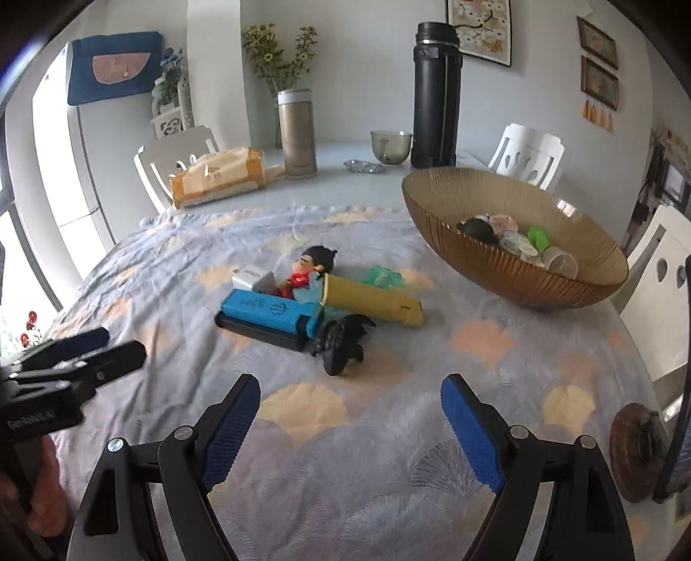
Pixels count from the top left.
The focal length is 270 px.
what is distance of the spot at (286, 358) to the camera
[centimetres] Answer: Maybe 18 cm.
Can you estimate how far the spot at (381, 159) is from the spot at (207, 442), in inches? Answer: About 26 in, straight-line.
